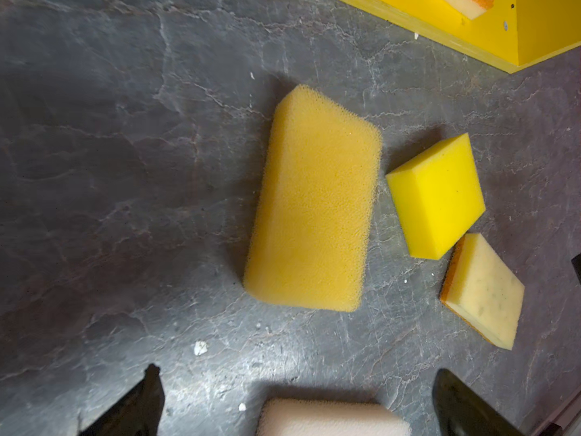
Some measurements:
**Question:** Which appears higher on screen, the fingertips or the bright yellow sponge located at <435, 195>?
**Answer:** The bright yellow sponge located at <435, 195>

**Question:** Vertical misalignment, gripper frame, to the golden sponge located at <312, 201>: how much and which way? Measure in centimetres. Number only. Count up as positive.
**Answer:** +3.4

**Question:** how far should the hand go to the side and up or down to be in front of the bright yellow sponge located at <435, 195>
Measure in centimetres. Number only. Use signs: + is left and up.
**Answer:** (-10.8, +1.6)

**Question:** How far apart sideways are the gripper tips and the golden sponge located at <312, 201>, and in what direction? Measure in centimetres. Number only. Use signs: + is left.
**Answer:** -1.0

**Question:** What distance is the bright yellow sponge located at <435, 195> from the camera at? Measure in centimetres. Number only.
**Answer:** 21.0

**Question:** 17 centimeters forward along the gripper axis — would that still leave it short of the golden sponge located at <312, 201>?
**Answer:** No

